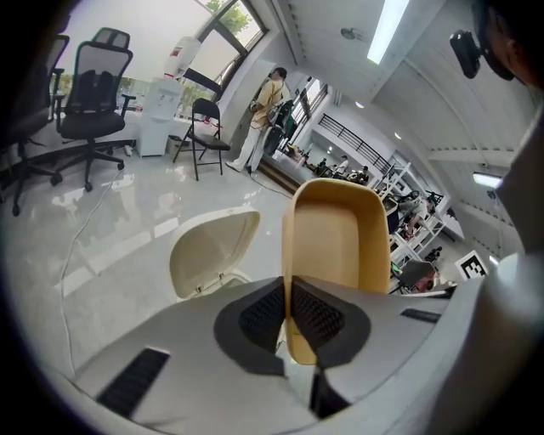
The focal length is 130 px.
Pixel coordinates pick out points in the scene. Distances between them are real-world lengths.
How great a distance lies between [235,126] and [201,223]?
88.06 inches

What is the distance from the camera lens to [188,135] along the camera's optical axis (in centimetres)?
100.7

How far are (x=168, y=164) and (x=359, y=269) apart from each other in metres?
1.70

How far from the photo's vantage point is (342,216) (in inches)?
5.38

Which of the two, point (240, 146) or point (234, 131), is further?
point (240, 146)

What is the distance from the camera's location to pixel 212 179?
52.40 inches

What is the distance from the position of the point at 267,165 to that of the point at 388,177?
8.671 feet

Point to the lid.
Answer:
(210,252)

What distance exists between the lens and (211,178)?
132.8cm

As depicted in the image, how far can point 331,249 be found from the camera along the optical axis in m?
0.13

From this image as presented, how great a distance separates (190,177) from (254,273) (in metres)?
1.12

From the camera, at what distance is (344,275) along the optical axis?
12.6 centimetres

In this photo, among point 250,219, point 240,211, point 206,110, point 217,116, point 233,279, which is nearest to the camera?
point 240,211

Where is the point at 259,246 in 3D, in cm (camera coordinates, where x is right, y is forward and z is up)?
(-16.6, 98.5, -25.8)

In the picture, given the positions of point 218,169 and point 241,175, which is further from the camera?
point 241,175

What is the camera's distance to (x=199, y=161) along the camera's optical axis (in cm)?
146.9

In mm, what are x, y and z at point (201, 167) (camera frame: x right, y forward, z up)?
(-984, 1380, 577)

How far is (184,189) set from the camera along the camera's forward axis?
967 millimetres
